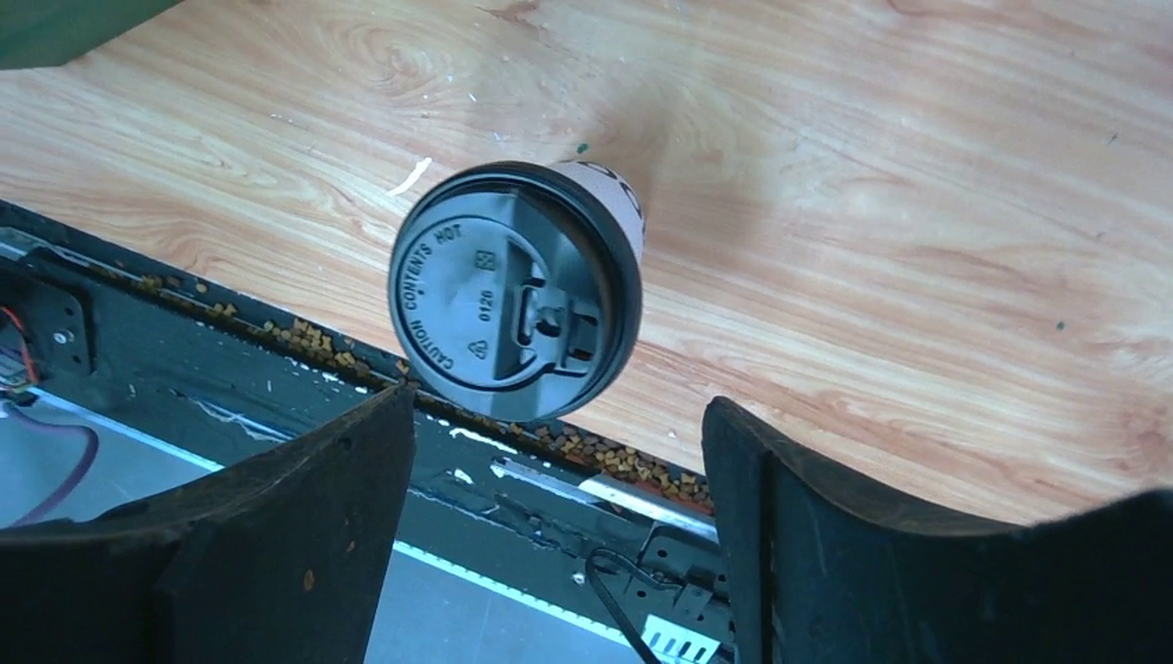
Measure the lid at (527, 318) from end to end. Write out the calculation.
Physical span ≈ 8.3 cm
Opposite edges: (456, 175), (572, 408)
Span in the image = √((572 − 456)² + (408 − 175)²) = 260 px
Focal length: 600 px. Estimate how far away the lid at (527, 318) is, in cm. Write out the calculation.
Depth = focal length × physical span / span in the image = 600 × 8.3 / 260 = 19.2 cm
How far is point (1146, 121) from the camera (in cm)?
23.1
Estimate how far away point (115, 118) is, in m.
0.34
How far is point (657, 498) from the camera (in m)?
0.37
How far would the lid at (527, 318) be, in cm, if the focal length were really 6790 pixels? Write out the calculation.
Depth = focal length × physical span / span in the image = 6790 × 8.3 / 260 = 216.8 cm
